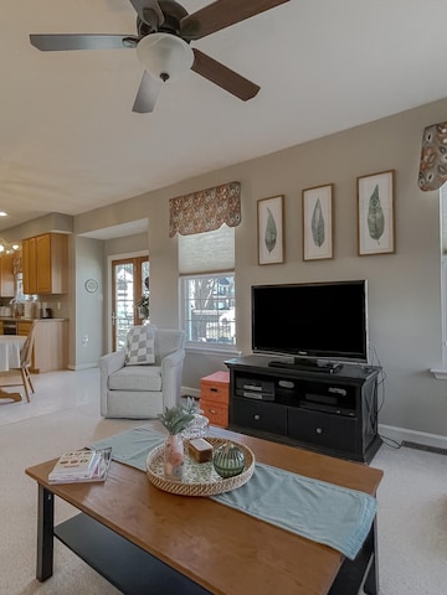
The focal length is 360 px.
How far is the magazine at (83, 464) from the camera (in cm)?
149.8
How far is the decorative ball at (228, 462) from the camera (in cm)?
145.1
